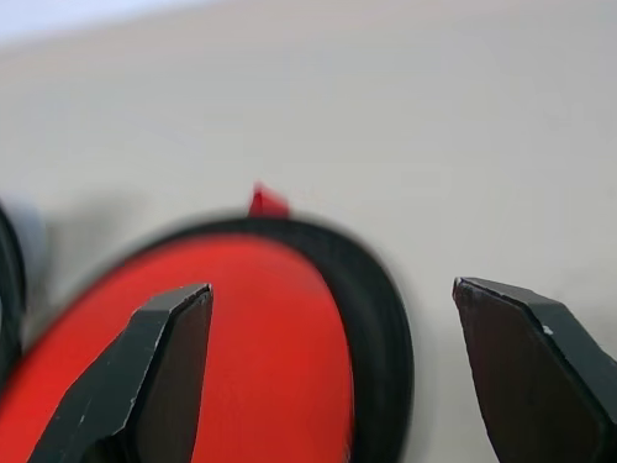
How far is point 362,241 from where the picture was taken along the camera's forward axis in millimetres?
216

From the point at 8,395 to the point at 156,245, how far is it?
9.5 cm

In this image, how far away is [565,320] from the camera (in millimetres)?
77

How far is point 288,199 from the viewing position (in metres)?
0.248

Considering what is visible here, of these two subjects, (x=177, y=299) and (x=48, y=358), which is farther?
(x=48, y=358)

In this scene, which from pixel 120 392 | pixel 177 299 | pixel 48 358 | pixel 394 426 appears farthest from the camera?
pixel 48 358

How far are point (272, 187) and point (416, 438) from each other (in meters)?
0.149

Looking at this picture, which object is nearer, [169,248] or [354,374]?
[354,374]

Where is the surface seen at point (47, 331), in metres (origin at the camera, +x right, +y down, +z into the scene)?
(-0.123, 0.047, 0.220)

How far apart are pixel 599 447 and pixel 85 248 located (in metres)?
0.251

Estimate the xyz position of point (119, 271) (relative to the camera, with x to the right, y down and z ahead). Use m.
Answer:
(-0.094, 0.020, 0.237)

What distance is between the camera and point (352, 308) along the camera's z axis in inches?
7.30

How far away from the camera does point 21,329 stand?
0.222 metres

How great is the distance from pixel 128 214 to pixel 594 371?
0.817ft

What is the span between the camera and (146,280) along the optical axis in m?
0.225

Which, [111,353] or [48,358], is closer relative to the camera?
[111,353]

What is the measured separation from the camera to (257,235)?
22.9cm

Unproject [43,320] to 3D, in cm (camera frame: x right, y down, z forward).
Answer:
(-12.8, 4.3, 22.6)

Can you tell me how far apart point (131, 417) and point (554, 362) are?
58 millimetres

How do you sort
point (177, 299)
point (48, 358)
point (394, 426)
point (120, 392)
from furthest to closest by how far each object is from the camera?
point (48, 358) → point (394, 426) → point (177, 299) → point (120, 392)

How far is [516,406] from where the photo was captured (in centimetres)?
7.8

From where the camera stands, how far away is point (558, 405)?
69 mm
